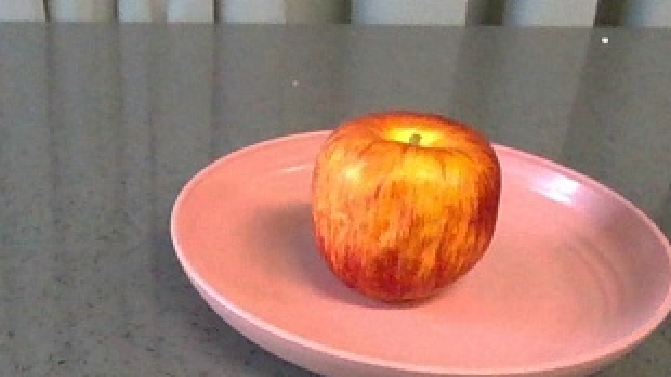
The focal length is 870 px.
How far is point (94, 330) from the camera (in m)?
0.322
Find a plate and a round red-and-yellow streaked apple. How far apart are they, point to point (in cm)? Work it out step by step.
Plate: pixel (576, 278), depth ≈ 34.4 cm
Round red-and-yellow streaked apple: pixel (408, 180), depth ≈ 29.4 cm
Gap in the image plane ≈ 8.7 cm
Depth gap = 34.4 - 29.4 = 5.0 cm
Straight-line distance = √(gap in the image plane² + depth gap²) = √(8.7² + 5.0²) = 10.0 cm
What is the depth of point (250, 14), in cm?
71.9
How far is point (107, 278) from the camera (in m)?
0.354
